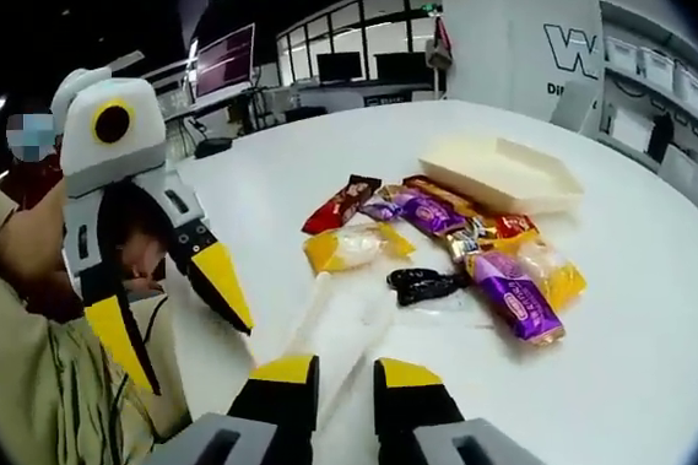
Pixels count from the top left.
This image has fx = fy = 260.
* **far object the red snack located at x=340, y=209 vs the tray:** The tray.
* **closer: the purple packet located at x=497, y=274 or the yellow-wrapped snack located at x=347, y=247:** The purple packet.
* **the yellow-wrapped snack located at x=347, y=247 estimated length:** 0.072 m.
